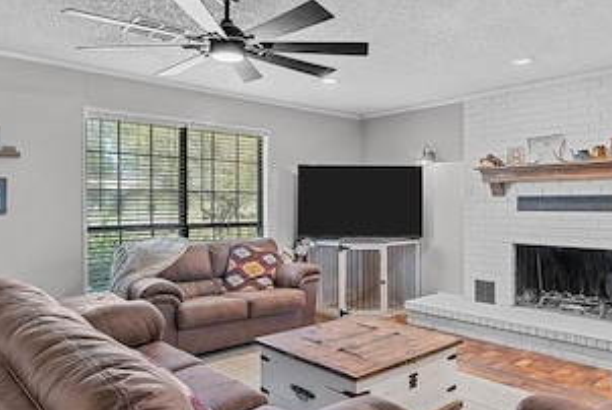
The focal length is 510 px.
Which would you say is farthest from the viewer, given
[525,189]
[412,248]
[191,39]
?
[412,248]

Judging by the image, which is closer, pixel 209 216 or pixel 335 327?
pixel 335 327

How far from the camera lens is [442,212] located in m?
5.80

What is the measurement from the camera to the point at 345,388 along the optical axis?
252 centimetres

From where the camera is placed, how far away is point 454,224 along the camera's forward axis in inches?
223

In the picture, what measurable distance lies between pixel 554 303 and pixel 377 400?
3.82 meters

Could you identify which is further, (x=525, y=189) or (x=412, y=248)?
(x=412, y=248)

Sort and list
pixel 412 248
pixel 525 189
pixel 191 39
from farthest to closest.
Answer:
pixel 412 248
pixel 525 189
pixel 191 39

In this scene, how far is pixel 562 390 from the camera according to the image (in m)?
3.35

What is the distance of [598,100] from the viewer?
424 centimetres

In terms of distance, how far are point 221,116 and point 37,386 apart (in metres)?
4.58

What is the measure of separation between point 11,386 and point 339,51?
2022mm

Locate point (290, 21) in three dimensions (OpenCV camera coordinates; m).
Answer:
(-0.05, -0.85, 2.40)

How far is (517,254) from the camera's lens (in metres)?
4.97

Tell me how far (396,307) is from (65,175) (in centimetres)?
353

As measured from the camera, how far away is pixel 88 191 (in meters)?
4.85

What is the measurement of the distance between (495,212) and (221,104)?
3088mm

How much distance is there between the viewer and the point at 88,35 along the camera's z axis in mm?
3808

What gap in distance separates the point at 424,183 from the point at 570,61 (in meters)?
2.35

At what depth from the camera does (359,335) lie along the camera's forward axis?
3.07m

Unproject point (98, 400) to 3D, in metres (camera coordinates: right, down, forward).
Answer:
(-0.39, 0.38, 1.07)

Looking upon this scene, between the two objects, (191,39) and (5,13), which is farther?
(5,13)

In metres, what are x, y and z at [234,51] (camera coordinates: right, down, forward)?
(-0.35, -0.80, 2.73)
